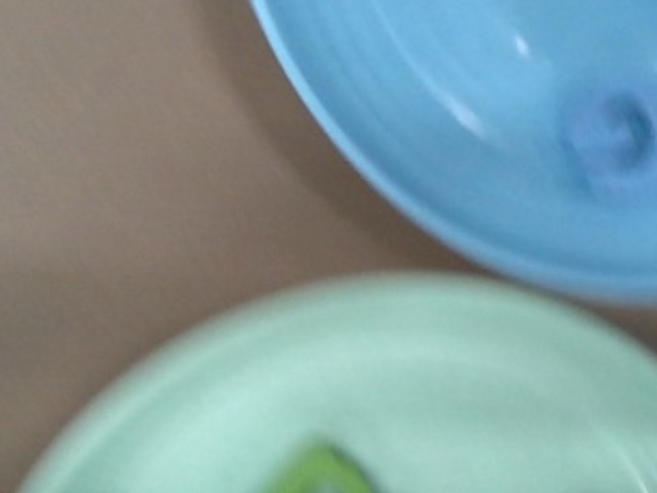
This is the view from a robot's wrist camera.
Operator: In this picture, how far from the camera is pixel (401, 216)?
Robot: Close to 0.211 m.
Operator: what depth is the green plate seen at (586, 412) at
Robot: I'd estimate 0.211 m.
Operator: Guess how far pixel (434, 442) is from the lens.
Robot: Depth: 0.210 m.
